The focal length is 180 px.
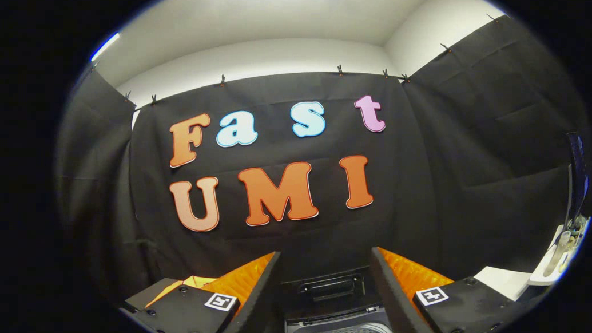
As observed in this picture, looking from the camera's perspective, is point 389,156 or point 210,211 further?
point 389,156

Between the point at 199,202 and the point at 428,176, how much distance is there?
1438 mm

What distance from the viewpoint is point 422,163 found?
1.029 m

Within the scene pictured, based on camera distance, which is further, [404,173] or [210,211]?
[404,173]

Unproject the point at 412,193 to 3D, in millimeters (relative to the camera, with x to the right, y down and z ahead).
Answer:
(719, 188, 975)

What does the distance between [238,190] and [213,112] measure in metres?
0.579

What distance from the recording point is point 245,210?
2.990 ft

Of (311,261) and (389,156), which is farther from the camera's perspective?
(389,156)

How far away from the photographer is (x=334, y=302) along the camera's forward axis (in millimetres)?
475

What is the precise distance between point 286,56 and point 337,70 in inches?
17.96

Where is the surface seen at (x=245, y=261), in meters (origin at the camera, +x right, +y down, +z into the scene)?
(-0.304, 0.589, 0.858)

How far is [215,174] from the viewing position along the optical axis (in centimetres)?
93.9

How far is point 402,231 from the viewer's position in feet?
3.029

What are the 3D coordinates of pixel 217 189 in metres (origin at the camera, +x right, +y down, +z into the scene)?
(-0.429, 0.136, 0.921)

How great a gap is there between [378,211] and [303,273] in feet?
1.947

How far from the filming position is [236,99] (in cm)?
105.7

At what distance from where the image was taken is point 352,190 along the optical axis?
38.00 inches

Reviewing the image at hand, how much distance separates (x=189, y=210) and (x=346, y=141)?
101.9cm

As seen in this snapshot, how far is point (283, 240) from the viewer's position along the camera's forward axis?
89.7 centimetres

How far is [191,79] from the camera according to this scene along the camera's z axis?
116.5 centimetres

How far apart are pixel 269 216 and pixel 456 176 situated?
3.734 feet
